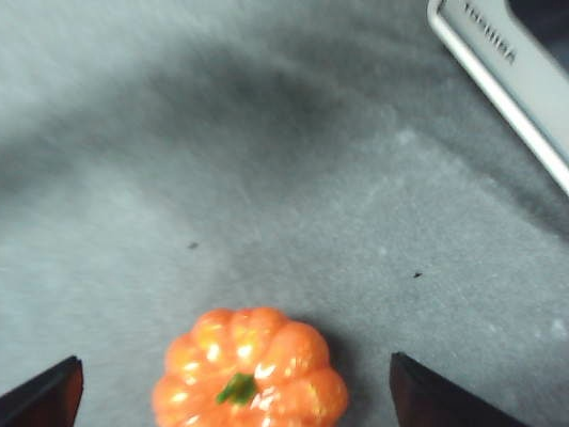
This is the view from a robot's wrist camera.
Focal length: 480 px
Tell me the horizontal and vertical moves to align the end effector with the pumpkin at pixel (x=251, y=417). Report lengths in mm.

5 millimetres to the right; 59 millimetres down

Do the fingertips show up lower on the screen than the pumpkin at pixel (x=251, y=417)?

no

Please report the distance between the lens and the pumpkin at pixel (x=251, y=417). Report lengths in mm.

approx. 194 millimetres

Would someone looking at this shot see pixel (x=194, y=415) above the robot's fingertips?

no

